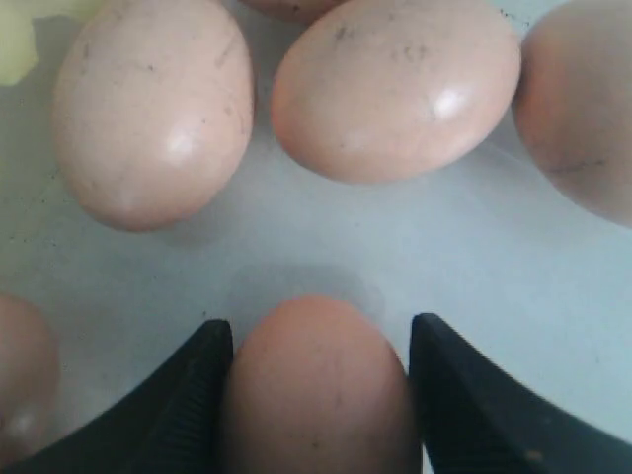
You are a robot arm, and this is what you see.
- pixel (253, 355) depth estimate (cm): 9.8
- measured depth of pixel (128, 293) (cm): 13.4
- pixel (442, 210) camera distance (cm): 13.7
